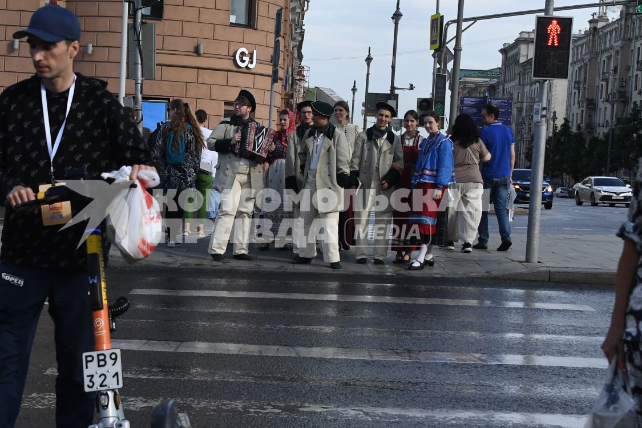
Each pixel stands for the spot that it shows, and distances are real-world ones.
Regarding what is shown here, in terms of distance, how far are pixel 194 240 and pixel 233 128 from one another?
296 cm

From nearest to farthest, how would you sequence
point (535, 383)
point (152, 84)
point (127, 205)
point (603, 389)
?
point (603, 389) → point (127, 205) → point (535, 383) → point (152, 84)

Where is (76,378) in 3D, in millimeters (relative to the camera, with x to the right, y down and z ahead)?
(-998, 669, 4023)

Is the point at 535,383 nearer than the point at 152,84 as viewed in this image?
Yes

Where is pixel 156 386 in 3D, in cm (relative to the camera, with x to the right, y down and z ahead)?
(-99, 104, 597)

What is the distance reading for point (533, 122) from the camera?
1258 centimetres

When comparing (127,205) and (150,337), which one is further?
(150,337)

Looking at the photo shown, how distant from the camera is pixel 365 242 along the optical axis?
13.2 m

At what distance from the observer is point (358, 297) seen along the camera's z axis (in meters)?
10.2

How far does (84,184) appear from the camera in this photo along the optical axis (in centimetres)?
370

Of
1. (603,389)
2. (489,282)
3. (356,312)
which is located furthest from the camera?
(489,282)

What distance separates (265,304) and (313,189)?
2963 mm

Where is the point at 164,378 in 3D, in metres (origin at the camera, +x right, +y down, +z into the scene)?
(-0.98, 1.03, 6.19)

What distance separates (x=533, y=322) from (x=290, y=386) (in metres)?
3.52

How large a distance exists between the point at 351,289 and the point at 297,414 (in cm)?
532

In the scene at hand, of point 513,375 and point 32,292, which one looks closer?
point 32,292

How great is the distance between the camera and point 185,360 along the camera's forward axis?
6.74 metres

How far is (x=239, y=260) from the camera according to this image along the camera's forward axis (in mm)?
12759

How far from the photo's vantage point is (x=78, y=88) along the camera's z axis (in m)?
4.04

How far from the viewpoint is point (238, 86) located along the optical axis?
27.9 m

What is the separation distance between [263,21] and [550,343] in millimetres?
21804

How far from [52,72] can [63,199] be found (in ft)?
1.78

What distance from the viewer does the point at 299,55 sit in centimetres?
6955
